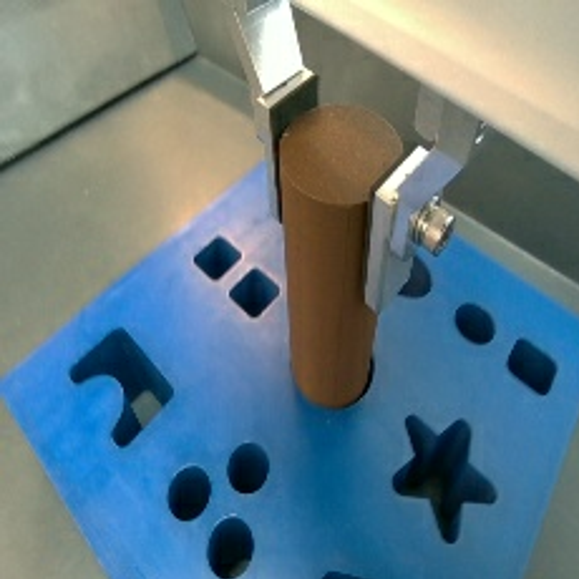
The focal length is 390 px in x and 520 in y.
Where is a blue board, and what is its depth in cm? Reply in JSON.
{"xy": [169, 416], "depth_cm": 18.8}
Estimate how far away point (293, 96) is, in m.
0.132
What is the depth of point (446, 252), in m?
0.246
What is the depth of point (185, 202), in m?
0.343
